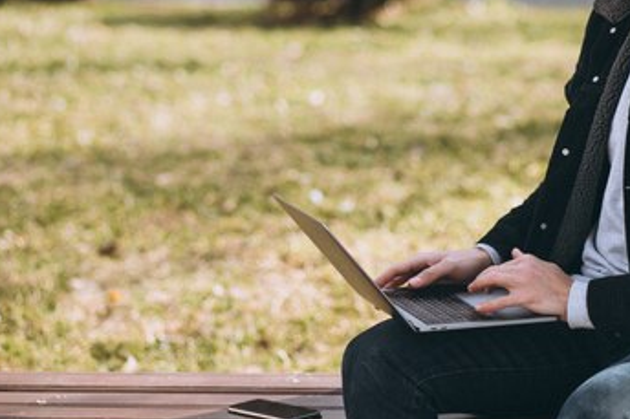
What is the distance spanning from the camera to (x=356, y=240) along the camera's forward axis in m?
6.41

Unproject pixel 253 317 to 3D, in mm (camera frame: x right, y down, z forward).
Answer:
(-187, 330, 5746)

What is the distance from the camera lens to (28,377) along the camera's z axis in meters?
3.90

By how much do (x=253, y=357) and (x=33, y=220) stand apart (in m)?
1.61

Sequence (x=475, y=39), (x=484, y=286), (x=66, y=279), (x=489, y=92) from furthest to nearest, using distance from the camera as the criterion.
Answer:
(x=475, y=39) > (x=489, y=92) > (x=66, y=279) > (x=484, y=286)

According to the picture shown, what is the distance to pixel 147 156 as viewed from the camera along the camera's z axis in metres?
7.76

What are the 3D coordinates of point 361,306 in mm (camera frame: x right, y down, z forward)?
(145, 300, 5813)

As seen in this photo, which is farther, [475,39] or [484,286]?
[475,39]

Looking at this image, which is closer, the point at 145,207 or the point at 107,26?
the point at 145,207

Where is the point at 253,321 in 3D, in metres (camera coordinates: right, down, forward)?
(-0.19, 0.34, 5.72)

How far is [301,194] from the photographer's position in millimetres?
7051

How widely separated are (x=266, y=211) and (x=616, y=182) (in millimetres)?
3482

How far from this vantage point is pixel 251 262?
247 inches

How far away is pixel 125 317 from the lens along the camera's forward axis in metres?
5.80

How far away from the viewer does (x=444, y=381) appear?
131 inches

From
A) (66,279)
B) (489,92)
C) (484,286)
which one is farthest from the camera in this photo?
(489,92)

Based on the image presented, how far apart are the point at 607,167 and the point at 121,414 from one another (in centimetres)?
103

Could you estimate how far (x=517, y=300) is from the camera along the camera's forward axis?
10.9ft

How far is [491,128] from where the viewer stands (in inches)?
320

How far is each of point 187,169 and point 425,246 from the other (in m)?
1.49

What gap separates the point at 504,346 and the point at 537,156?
4193mm

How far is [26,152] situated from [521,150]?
204 cm

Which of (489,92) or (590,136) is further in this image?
(489,92)
